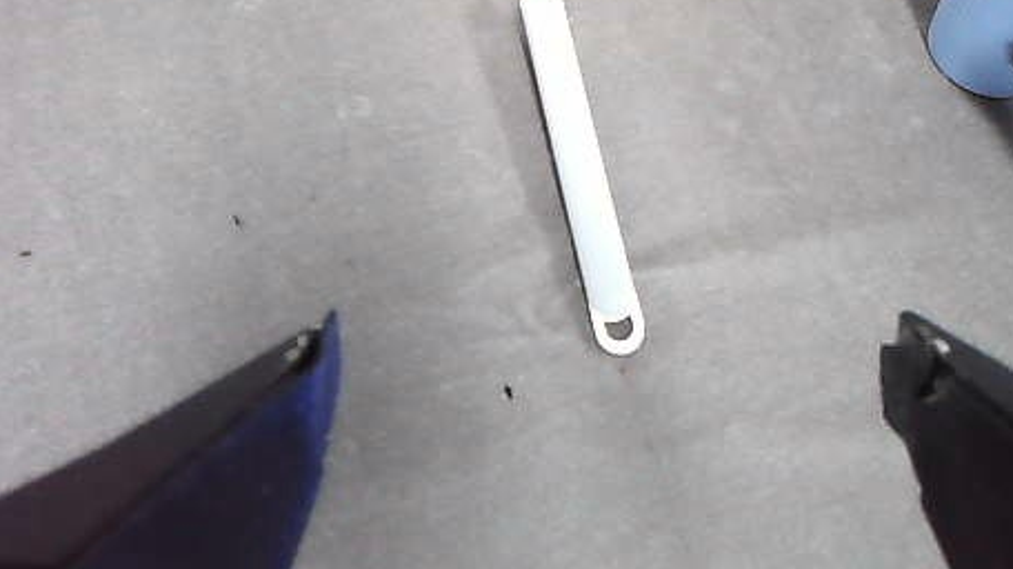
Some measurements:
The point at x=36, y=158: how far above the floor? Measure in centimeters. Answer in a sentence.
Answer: It's 0.0 cm up.
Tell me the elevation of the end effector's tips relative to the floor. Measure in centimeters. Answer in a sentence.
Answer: The drop is 23.3 cm.
